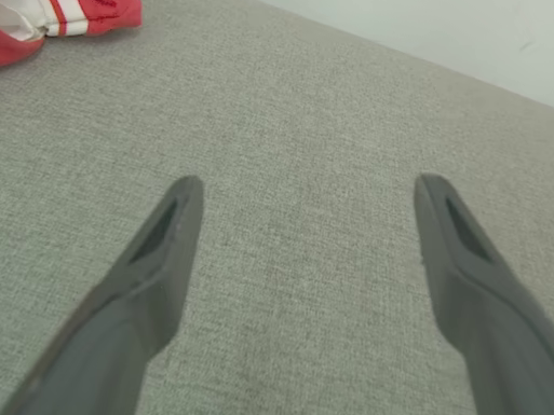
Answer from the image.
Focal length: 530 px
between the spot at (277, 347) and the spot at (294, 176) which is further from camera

The spot at (294, 176).

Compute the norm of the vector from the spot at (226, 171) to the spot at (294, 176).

0.035 m.

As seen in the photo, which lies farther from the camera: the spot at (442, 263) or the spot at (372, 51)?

The spot at (372, 51).

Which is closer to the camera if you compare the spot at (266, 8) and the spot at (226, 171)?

The spot at (226, 171).

